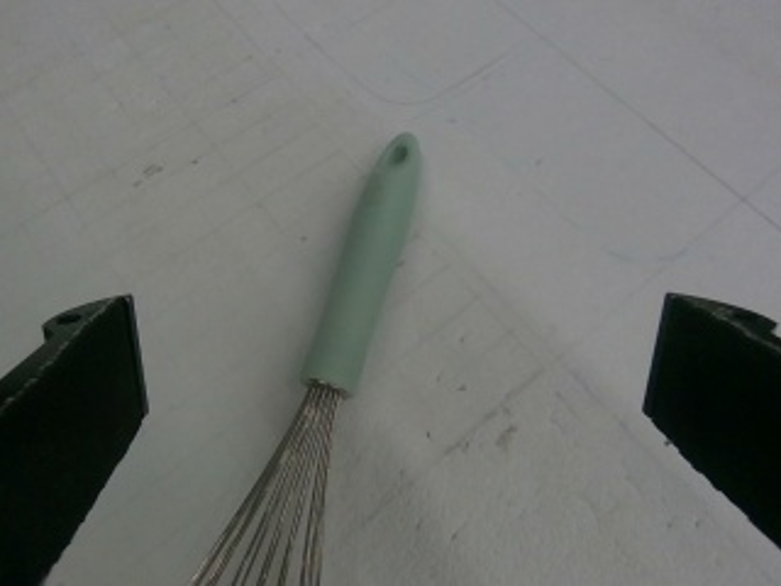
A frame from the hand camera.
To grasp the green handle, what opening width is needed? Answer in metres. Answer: Probably around 0.022 meters.
